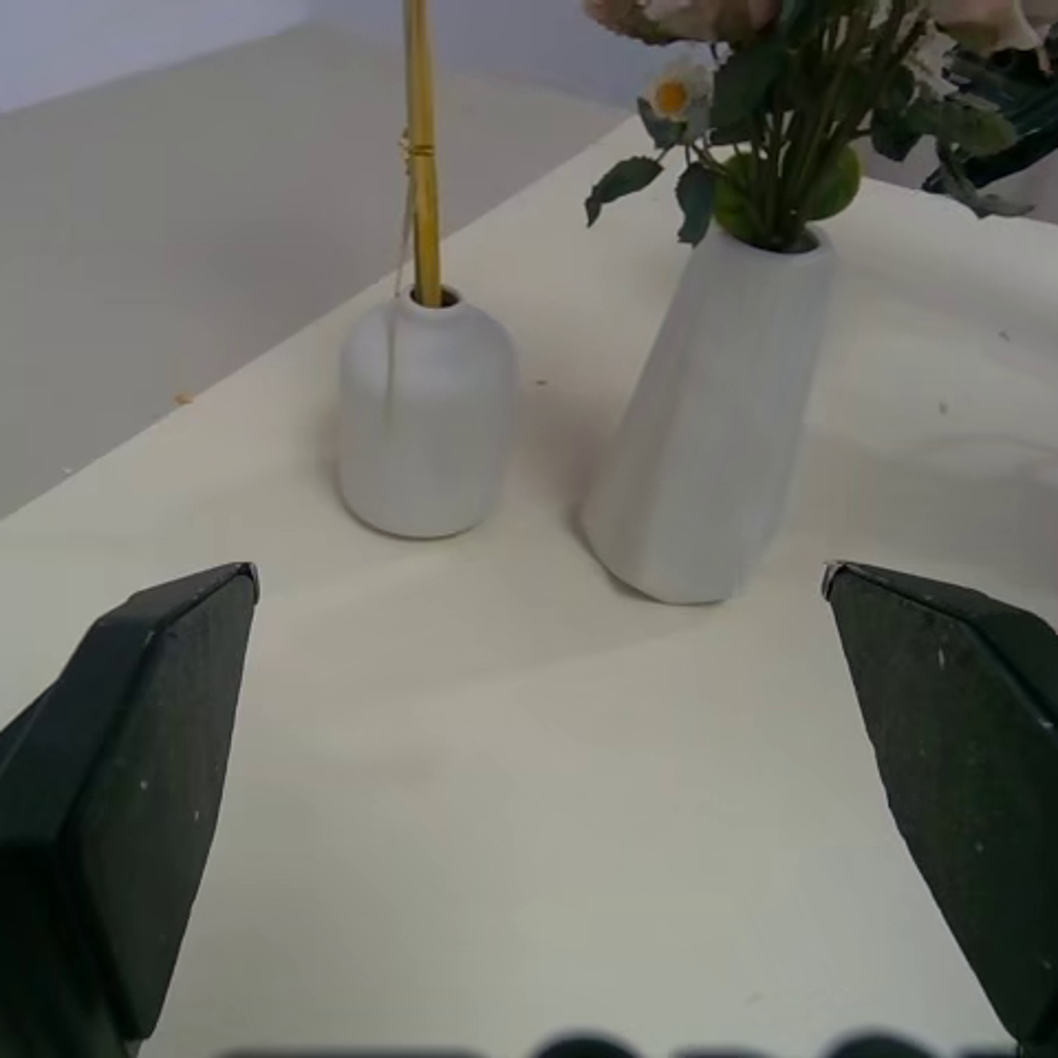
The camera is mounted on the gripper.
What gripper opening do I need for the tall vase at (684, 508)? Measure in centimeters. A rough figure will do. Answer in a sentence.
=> A gripper closing on the tall vase at (684, 508) needs an opening of about 6 cm.
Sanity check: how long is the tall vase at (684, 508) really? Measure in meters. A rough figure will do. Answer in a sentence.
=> The physical length of the tall vase at (684, 508) comes to roughly 0.13 m.
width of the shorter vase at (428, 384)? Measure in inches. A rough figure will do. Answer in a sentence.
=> To fit around the shorter vase at (428, 384), the fingers should spread 3 in.
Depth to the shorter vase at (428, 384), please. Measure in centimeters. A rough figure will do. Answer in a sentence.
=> From the viewpoint of this photo, the shorter vase at (428, 384) is 31 cm away.
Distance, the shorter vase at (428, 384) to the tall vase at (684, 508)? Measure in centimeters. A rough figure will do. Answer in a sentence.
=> As the crow flies, the shorter vase at (428, 384) to the tall vase at (684, 508) is 10 cm.
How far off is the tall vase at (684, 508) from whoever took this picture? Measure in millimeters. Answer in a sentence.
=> The tall vase at (684, 508) sits 316 mm from the camera.
